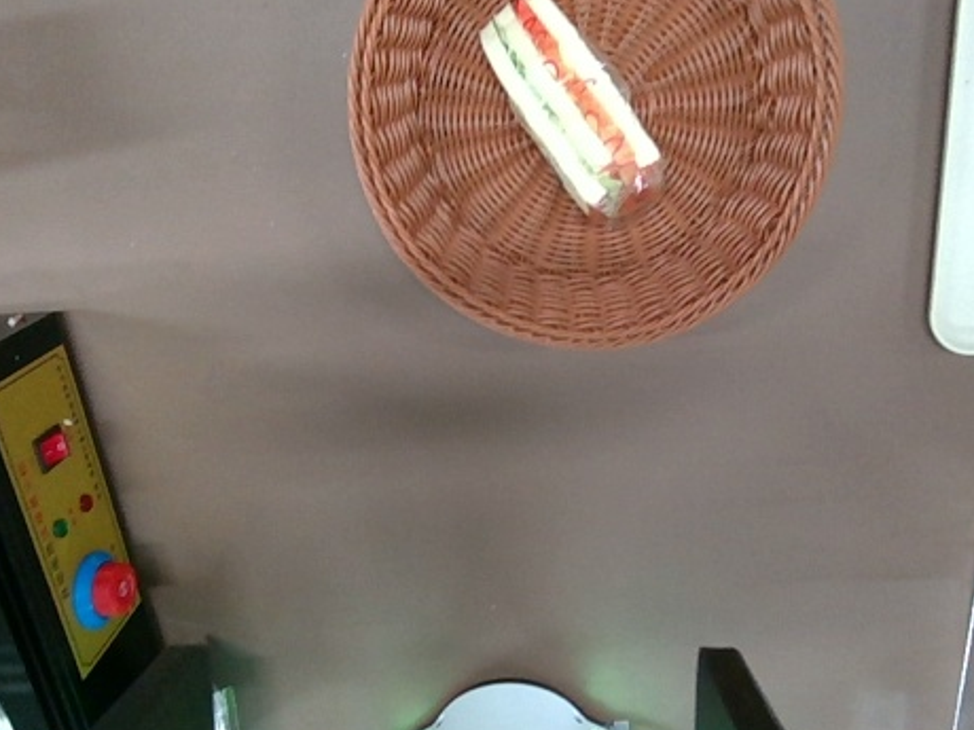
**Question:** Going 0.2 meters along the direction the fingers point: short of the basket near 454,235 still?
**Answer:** yes

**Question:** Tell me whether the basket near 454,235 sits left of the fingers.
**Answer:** yes

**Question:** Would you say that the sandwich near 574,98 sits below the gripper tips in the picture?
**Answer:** no

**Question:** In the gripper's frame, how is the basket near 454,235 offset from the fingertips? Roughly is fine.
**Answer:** 0.03 meters to the left, then 0.09 meters up, then 0.41 meters forward

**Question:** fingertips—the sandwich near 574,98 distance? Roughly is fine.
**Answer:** 0.36 meters

